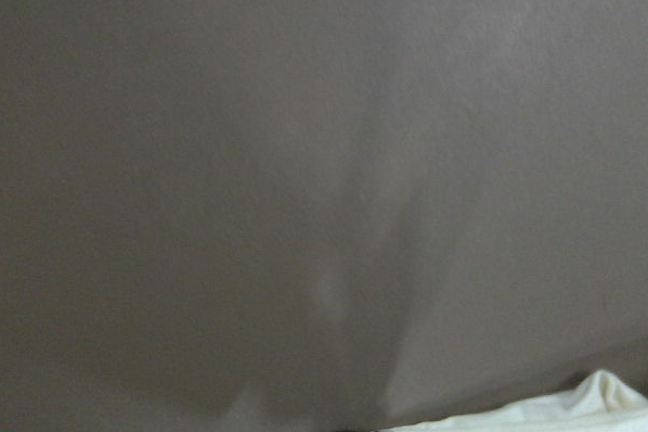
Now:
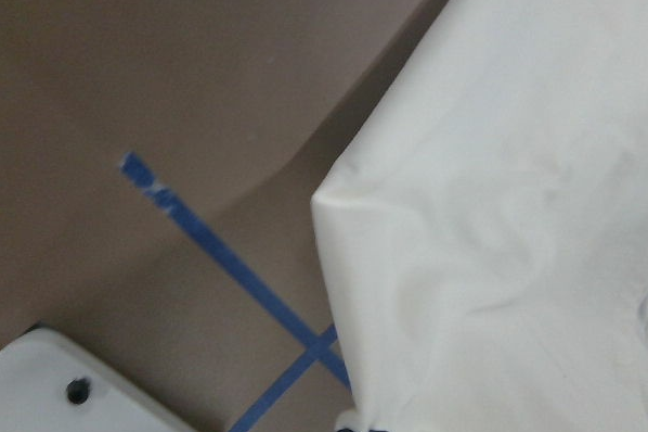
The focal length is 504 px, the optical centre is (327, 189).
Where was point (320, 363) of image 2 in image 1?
out of view
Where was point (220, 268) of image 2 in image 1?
out of view
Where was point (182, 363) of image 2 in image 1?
out of view
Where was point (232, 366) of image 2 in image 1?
out of view
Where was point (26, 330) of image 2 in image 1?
out of view
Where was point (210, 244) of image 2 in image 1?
out of view
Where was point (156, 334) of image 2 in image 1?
out of view
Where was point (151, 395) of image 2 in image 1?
out of view
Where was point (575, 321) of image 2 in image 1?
out of view
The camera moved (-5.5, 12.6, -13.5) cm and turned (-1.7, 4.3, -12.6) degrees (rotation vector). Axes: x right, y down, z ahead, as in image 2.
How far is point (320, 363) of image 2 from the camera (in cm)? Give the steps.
In image 1: out of view, so can't triangulate
Depth by eye ~ 30.8 cm
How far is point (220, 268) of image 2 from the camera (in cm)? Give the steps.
In image 1: out of view, so can't triangulate
Depth by eye ~ 27.6 cm
